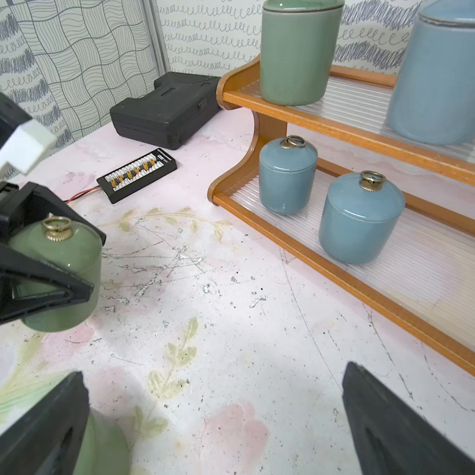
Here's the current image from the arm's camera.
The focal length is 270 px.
Measured against the claw, the glossy sage-green canister at column 300, row 23 lies right.
The glossy sage-green canister at column 300, row 23 has a depth from the camera of 9.8 inches.
